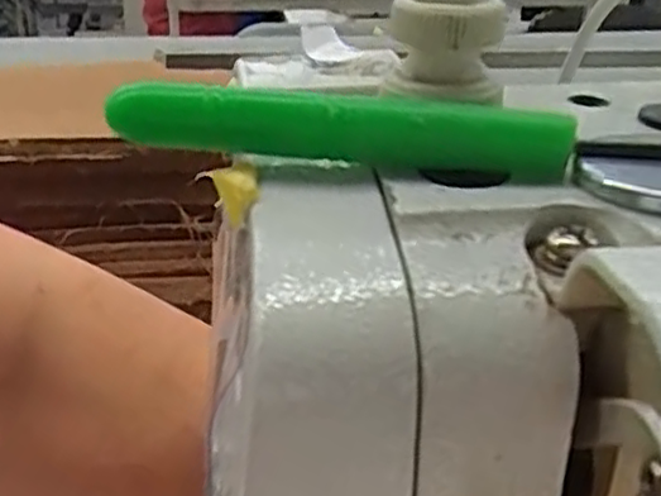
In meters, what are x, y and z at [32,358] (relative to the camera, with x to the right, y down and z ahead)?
(-0.094, 0.035, 0.257)

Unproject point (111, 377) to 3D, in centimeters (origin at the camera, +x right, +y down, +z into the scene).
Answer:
(-7.1, 4.2, 26.6)

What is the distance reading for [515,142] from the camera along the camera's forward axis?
0.363 feet

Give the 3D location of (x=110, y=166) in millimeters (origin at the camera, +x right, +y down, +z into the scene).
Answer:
(-147, -55, 549)

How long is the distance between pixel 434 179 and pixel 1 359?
0.618 feet

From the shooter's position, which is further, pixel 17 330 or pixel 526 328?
pixel 17 330

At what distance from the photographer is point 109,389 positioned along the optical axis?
0.871 feet

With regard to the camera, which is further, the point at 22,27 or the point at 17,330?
the point at 22,27

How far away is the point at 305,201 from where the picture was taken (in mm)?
113

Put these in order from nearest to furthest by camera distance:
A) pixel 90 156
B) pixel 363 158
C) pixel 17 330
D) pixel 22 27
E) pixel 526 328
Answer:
1. pixel 526 328
2. pixel 363 158
3. pixel 17 330
4. pixel 90 156
5. pixel 22 27

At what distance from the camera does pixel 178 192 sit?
0.540 metres

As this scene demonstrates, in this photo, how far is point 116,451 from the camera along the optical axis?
0.860ft

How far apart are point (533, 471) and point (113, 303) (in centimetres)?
20.0

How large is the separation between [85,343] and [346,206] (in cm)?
17.8

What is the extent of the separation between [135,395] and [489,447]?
0.620 feet

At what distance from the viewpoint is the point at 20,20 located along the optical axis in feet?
4.976

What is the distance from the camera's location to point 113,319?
0.889 feet

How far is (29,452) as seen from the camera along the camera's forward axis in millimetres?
257

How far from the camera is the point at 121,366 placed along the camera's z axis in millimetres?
268

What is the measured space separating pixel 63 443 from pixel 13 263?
6.0 centimetres

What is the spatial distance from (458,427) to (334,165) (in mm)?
41

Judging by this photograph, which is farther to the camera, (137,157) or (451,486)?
(137,157)

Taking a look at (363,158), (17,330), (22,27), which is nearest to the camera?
(363,158)
